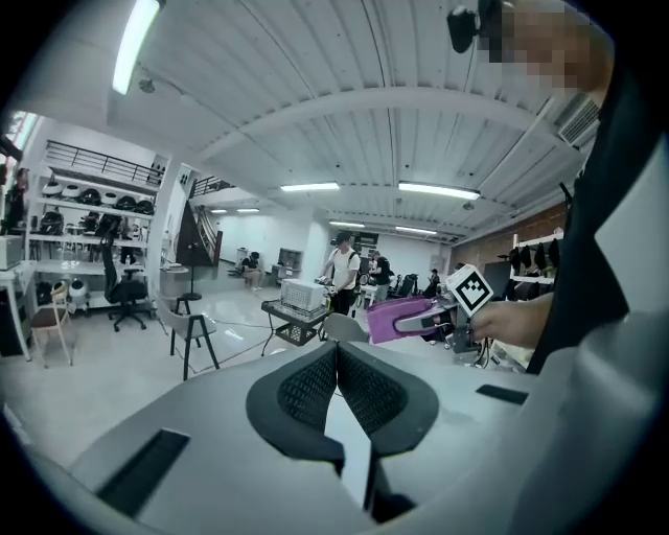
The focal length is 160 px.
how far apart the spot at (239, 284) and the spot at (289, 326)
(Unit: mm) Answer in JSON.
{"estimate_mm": 3055}

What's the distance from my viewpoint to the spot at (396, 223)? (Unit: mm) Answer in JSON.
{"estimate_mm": 5018}

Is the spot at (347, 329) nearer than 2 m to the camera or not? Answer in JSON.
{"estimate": true}

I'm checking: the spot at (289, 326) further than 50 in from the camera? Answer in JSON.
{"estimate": true}

